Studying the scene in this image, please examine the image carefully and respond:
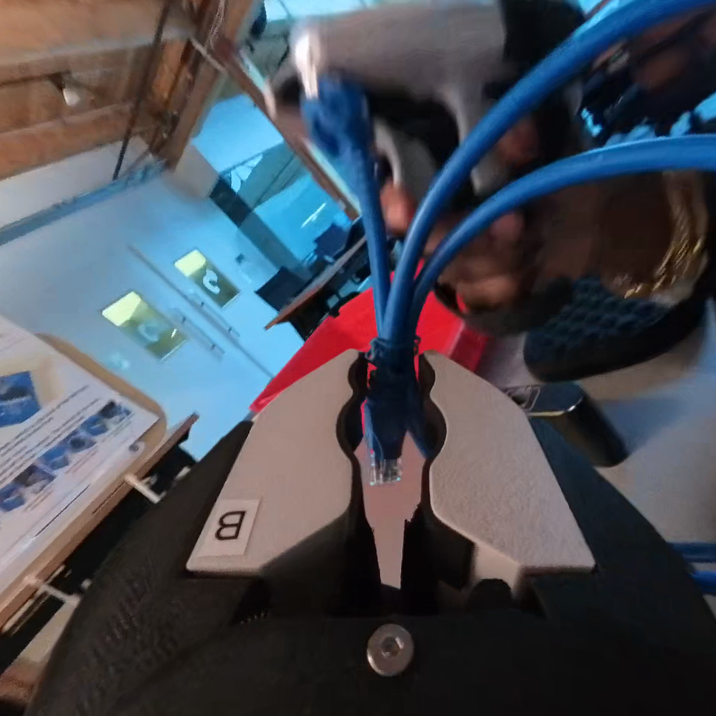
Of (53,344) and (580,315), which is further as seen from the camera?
(53,344)

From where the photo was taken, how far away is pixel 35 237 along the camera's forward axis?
4466 millimetres

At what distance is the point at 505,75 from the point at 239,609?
15.0 cm

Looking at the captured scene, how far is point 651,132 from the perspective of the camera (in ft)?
5.472

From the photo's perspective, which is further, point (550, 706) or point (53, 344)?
point (53, 344)

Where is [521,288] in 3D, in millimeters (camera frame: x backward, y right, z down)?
(-162, 72, -29)

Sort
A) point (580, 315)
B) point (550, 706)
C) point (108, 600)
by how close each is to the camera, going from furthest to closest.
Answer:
point (580, 315), point (108, 600), point (550, 706)

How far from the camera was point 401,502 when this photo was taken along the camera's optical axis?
0.305m

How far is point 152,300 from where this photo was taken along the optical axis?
16.331ft

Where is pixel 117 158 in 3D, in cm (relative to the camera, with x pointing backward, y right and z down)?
(-517.2, -281.3, -234.8)

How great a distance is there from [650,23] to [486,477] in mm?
92

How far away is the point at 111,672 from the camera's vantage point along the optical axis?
51 millimetres

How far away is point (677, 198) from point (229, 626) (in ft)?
0.771

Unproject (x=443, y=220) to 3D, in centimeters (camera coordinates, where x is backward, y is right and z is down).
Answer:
(-13.9, 3.2, -4.8)

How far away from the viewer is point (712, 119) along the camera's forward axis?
1832mm

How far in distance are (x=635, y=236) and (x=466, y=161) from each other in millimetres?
136

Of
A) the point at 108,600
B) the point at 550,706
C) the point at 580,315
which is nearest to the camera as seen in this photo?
the point at 550,706

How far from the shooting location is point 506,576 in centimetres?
5.8

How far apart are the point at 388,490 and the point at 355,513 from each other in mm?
278

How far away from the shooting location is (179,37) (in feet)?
13.619

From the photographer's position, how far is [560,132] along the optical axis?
5.21 inches

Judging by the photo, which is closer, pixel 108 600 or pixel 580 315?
pixel 108 600

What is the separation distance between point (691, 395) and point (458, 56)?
205mm
